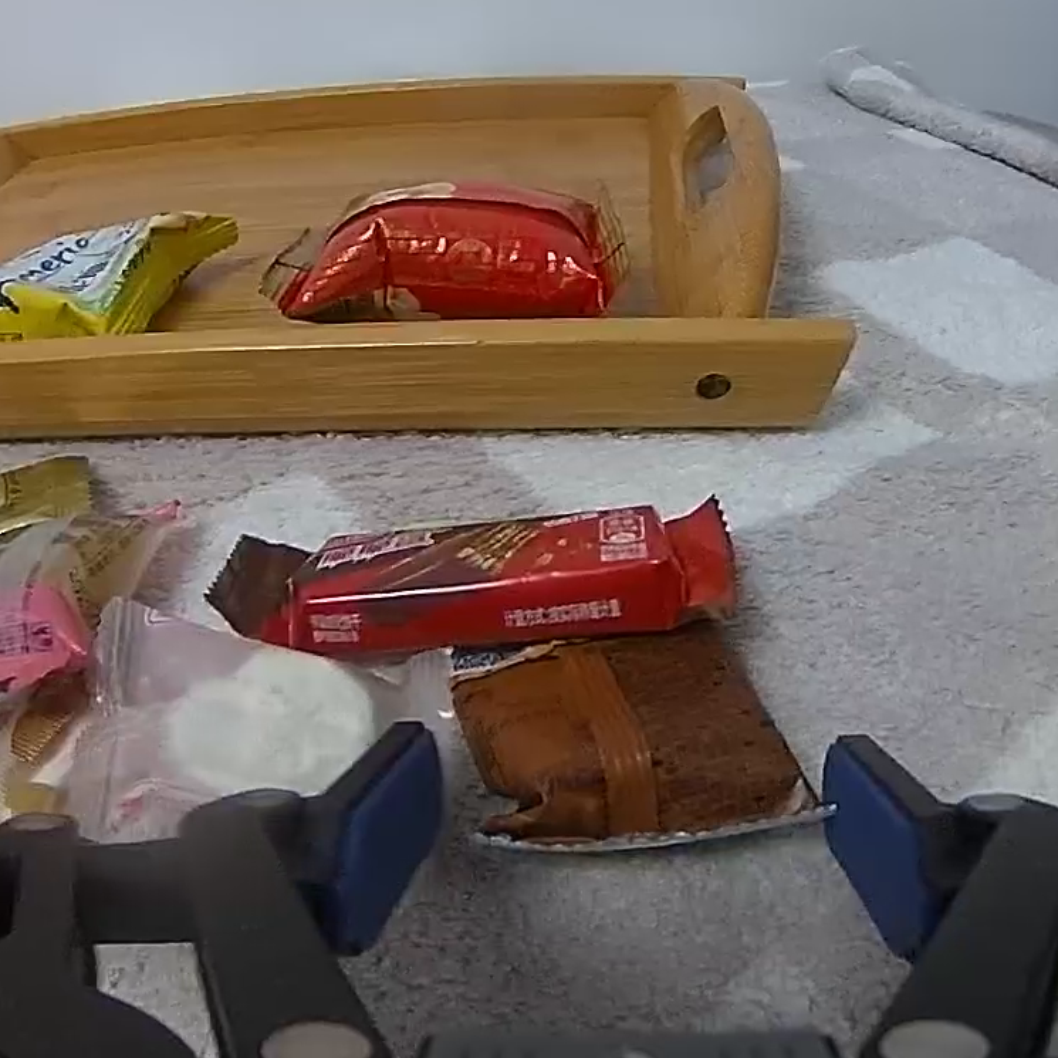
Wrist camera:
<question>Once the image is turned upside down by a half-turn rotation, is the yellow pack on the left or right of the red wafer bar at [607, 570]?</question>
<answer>Right.</answer>
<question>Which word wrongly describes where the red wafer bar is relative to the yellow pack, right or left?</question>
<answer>Left.</answer>
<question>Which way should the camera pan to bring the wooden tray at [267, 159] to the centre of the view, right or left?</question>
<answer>Left.</answer>
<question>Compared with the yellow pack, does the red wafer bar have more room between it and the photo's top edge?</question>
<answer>Yes.</answer>
